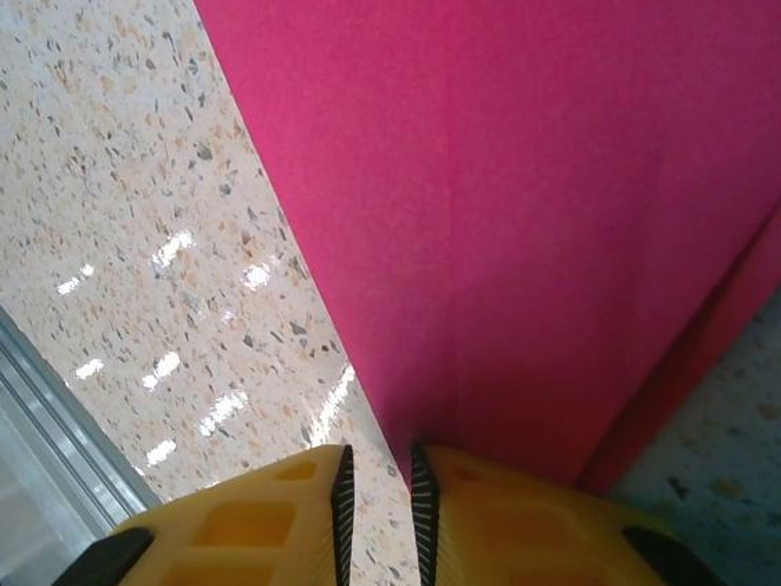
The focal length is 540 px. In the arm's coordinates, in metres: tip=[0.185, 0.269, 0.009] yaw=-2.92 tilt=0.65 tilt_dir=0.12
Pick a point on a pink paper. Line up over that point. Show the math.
Pink paper: at (528, 139)
Going straight down, the gripper lands at: (398, 458)
Gap right in the picture ≈ 0.019 m
Gap up in the picture ≈ 0.057 m
Picture right, in the arm's axes = (cos(yaw), sin(yaw)) = (cos(-2.92), sin(-2.92)) = (-0.976, -0.220)
Picture up, in the arm's axes = (-sin(yaw), cos(yaw)) = (0.220, -0.976)
Move = gap right × picture right + gap up × picture up = 0.019 × (-0.976, -0.220) + 0.057 × (0.220, -0.976) = (-0.006, -0.060) m
New position = tip + move = (0.185, 0.269) + (-0.006, -0.060) = (0.179, 0.209) m
Length of the move = √((-0.006)² + (-0.060)²) = 0.060 m
Lined up before the move (within 0.02 m)? 0.060 ≥ 0.02, so no
